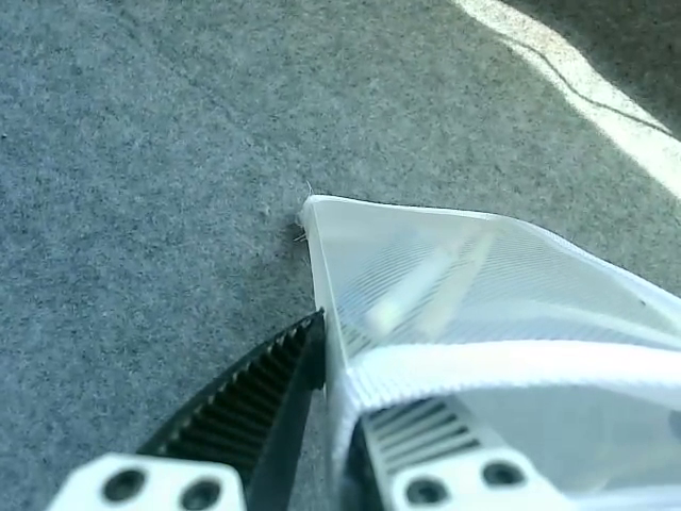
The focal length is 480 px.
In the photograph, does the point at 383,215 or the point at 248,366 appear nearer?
the point at 248,366

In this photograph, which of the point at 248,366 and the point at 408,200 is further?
the point at 408,200

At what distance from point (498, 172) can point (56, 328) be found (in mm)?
279

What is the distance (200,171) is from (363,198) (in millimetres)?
101

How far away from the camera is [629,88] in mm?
336

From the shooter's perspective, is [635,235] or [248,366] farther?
[635,235]

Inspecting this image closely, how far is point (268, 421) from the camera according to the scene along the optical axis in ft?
0.309

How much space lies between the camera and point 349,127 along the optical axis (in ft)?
1.019

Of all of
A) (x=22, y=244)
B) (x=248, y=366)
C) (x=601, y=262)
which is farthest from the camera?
(x=601, y=262)

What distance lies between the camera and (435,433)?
0.292ft

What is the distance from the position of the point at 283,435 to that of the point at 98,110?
0.276 m

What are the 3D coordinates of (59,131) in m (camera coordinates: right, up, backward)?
(-0.171, 0.075, -0.294)

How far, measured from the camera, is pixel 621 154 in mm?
323

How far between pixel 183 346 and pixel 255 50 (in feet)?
0.638

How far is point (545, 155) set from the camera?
0.318 metres

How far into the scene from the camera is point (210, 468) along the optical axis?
0.246 ft

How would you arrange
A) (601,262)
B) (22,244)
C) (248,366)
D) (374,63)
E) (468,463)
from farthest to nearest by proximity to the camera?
(374,63) → (601,262) → (22,244) → (248,366) → (468,463)

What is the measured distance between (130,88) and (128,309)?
0.457ft

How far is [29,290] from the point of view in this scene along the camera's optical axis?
0.271 m

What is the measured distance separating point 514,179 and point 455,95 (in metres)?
0.069

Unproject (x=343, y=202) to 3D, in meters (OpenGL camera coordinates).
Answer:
(0.002, 0.031, -0.290)

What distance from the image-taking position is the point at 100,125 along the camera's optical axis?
297mm

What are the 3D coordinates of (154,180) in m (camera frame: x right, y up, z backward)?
(-0.112, 0.045, -0.292)
